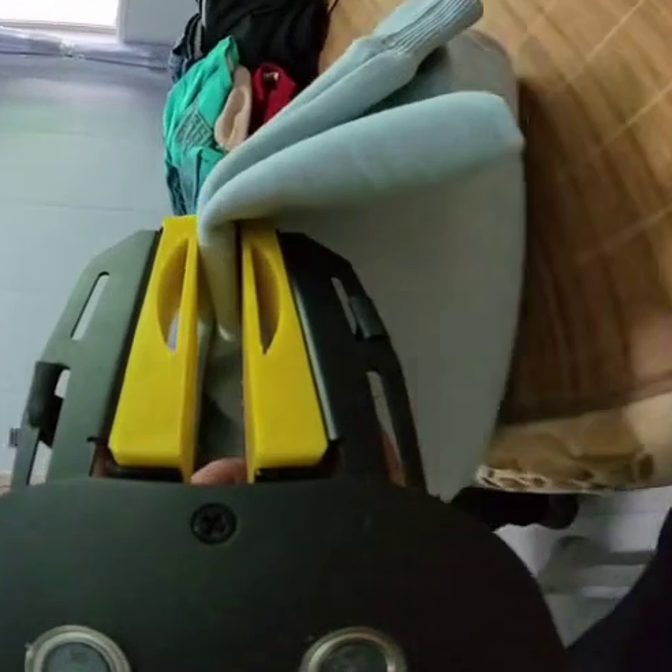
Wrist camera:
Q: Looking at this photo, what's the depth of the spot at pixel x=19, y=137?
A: 210.4 cm
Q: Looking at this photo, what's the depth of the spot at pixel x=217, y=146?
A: 97.9 cm
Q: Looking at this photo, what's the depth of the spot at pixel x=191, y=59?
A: 92.0 cm
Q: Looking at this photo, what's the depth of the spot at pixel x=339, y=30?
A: 75.1 cm
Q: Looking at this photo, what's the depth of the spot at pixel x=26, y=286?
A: 213.1 cm
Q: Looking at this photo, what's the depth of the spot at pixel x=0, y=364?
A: 200.7 cm
